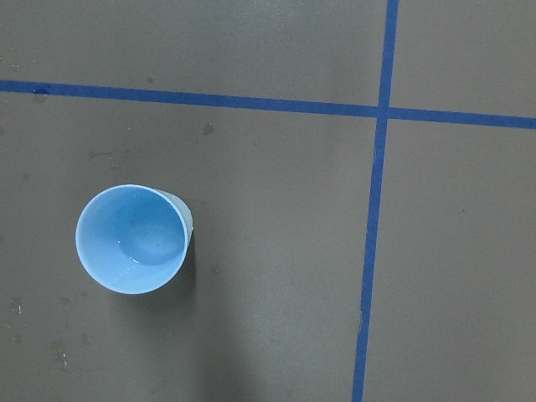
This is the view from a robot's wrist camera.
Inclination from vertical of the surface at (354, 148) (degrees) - 90°
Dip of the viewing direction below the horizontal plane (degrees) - 85°
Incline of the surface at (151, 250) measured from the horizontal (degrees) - 5°
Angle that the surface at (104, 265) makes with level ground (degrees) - 88°
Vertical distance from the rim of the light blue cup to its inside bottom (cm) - 7.4 centimetres
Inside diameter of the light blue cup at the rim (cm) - 7.2 centimetres
